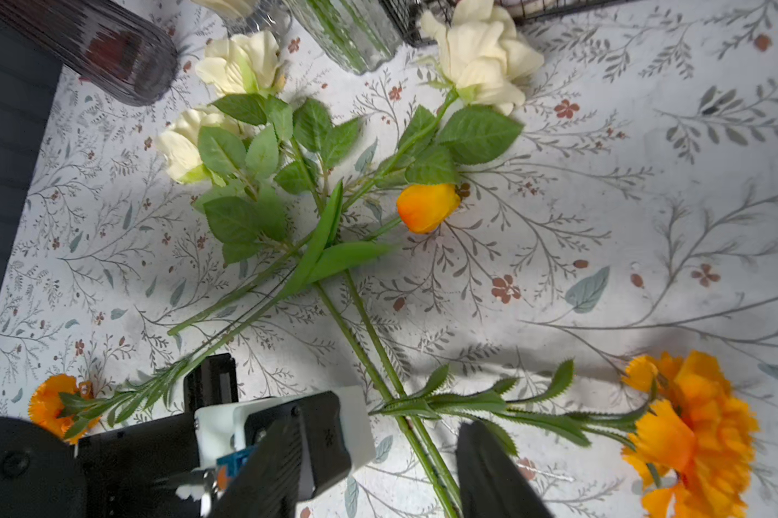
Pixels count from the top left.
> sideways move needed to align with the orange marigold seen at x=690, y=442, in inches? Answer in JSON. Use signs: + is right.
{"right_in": 5.2}
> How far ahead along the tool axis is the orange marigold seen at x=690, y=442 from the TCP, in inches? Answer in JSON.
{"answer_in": 1.6}
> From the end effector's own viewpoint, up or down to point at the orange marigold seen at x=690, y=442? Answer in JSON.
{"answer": "down"}
